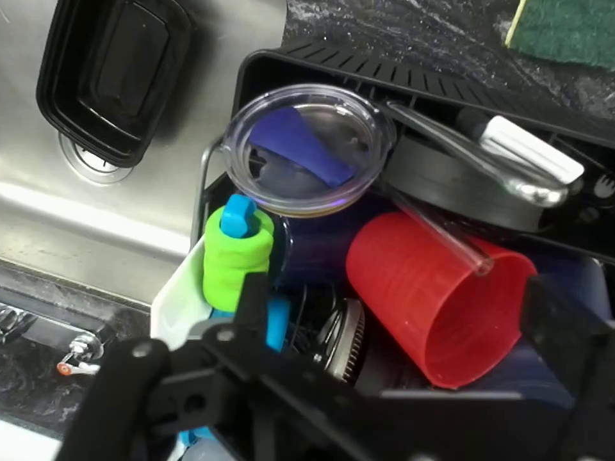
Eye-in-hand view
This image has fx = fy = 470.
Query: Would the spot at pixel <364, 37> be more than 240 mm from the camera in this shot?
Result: Yes
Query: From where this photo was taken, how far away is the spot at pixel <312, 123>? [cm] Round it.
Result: 27 cm
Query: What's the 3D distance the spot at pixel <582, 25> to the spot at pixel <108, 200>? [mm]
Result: 613 mm
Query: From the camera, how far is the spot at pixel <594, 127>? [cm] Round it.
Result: 27 cm
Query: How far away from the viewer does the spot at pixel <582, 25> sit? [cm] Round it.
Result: 33 cm
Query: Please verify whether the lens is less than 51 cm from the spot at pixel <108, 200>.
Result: No
